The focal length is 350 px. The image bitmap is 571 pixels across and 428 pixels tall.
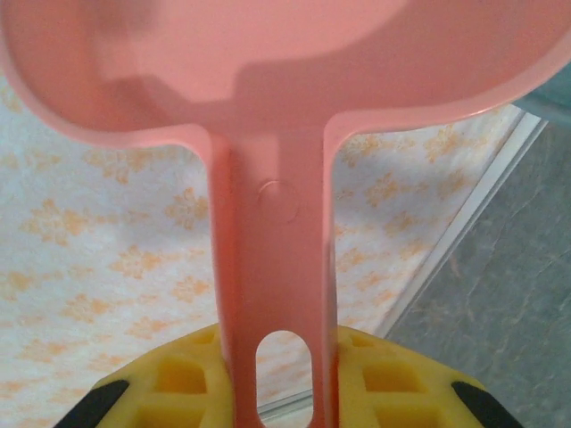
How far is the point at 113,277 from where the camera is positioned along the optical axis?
39.5 cm

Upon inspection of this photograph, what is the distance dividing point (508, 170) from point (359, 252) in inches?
9.22

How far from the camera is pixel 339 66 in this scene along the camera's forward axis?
10.2 cm

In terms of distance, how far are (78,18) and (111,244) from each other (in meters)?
0.301

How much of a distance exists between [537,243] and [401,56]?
0.448 m

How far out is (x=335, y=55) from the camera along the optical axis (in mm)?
102

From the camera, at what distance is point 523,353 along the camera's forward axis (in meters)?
0.469

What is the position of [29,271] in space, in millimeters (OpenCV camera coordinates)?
(-260, 61, 347)

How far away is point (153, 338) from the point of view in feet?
1.666

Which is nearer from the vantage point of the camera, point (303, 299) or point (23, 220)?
point (303, 299)

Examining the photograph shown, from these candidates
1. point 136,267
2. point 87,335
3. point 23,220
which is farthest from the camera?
point 87,335

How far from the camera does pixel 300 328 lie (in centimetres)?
7.7

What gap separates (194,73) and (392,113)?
0.068m

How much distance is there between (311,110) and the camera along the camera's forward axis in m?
0.104

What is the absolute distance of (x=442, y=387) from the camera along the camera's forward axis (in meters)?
0.061

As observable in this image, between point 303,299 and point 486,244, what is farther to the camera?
point 486,244

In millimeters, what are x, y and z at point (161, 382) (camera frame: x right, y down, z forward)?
(-25, 33, 67)

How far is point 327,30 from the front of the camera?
0.101 m

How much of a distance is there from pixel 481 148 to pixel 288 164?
1.577 feet

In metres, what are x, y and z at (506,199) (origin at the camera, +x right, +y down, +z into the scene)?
(0.293, -0.016, 0.467)

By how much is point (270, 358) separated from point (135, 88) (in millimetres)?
688

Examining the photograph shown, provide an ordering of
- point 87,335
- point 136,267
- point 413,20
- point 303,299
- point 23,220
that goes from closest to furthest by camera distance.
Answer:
point 303,299, point 413,20, point 23,220, point 136,267, point 87,335

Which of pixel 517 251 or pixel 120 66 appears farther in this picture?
pixel 517 251
